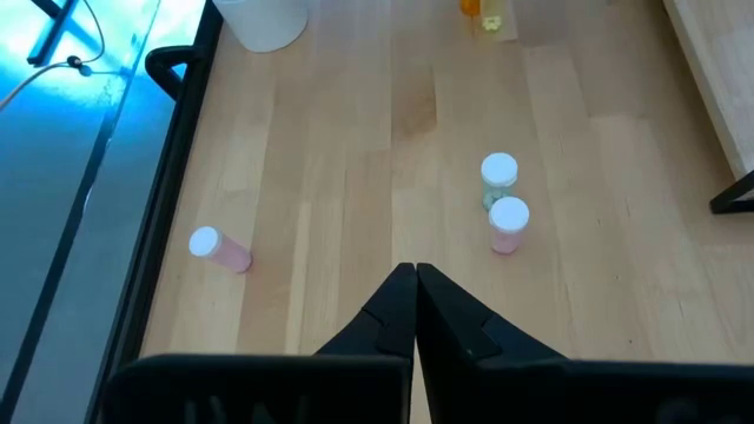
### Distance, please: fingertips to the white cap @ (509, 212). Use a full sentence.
Measured from the fingertips, the white cap @ (509, 212) is 18.1 centimetres away.

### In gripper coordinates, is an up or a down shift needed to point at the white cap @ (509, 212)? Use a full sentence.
For pointing at the white cap @ (509, 212), the required vertical shift in the tool frame is down.

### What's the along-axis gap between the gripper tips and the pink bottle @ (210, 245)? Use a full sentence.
The forward offset of the pink bottle @ (210, 245) from the gripper's fingertips along the gripper's pointing direction is 18.9 centimetres.

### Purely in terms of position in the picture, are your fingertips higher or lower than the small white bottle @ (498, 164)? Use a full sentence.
The fingertips are lower in the picture.

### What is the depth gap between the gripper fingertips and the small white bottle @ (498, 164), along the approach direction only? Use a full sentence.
The forward distance from the fingertips along the gripper's axis to the small white bottle @ (498, 164) is 18.6 centimetres.

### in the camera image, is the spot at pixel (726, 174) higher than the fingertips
Yes.

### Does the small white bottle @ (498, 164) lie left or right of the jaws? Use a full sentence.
For alignment with the small white bottle @ (498, 164), the direction of travel is right.

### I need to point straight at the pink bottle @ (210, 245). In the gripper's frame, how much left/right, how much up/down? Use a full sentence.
The in-plane displacement from the gripper axis to the pink bottle @ (210, 245) amounts to 15.1 centimetres left and 7.4 centimetres down.

